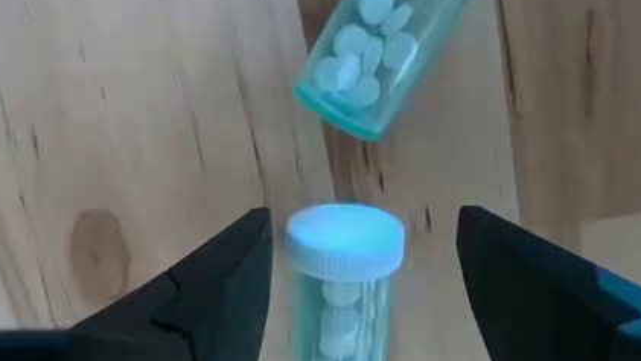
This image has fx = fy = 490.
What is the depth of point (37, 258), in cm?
13.4
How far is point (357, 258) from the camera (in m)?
0.106
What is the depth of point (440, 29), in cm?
10.9
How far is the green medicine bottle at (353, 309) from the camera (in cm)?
12.4
